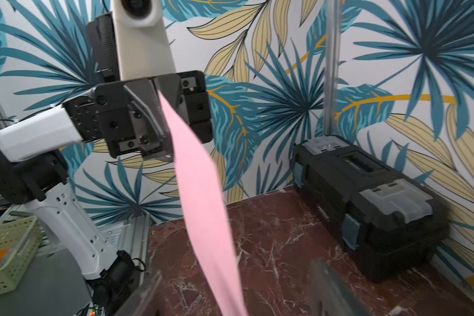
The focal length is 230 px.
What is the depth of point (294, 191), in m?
0.882
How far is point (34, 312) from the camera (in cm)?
58.5
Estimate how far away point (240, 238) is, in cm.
72.2
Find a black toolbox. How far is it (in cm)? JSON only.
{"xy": [386, 219], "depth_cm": 49.4}
